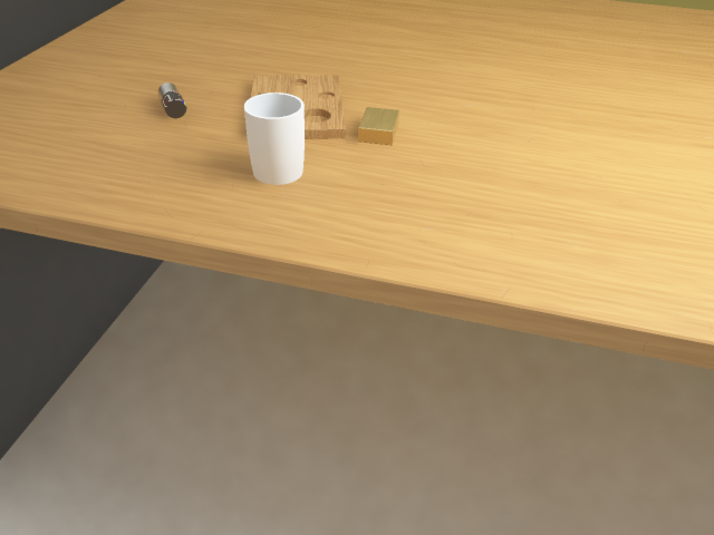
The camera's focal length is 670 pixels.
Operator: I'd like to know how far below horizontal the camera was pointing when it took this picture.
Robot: 39 degrees
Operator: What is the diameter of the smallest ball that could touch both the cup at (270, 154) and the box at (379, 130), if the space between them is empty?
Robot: 0.083 meters
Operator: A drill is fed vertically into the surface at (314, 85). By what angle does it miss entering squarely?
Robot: 0 degrees
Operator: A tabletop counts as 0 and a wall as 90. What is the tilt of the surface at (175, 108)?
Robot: 90 degrees
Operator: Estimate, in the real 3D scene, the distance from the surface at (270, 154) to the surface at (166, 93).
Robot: 0.224 meters
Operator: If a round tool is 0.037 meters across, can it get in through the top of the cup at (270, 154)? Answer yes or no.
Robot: yes
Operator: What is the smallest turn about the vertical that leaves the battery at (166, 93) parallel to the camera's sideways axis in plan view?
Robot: 67 degrees
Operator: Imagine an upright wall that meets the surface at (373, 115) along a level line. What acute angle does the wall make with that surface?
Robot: 90 degrees
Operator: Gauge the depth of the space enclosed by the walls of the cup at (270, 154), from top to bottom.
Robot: 0.074 meters
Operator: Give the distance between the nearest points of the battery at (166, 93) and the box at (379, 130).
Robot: 0.216 meters
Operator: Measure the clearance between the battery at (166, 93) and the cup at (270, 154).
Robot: 0.148 meters
